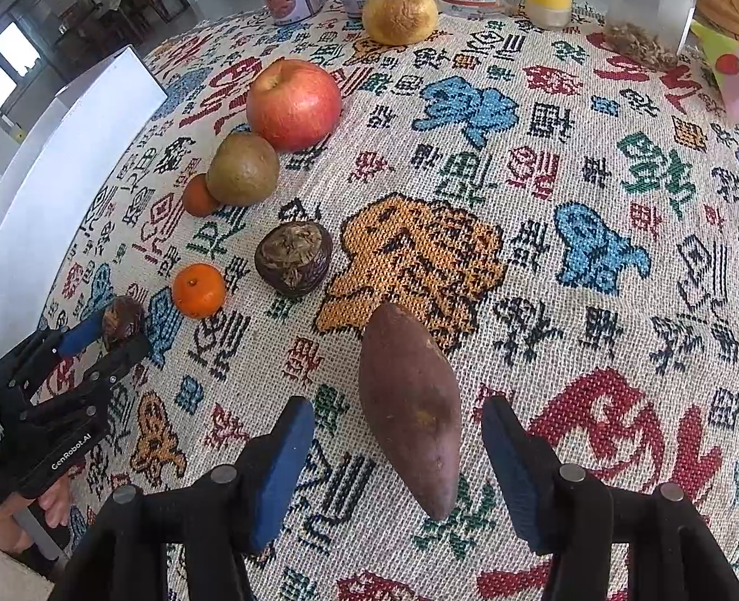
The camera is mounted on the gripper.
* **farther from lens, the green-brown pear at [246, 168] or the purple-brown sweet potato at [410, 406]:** green-brown pear
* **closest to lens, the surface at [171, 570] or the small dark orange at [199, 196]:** surface at [171, 570]
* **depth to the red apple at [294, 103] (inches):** 9
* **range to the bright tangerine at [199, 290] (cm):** 21
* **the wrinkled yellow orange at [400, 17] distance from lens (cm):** 25
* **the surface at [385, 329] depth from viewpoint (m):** 0.16
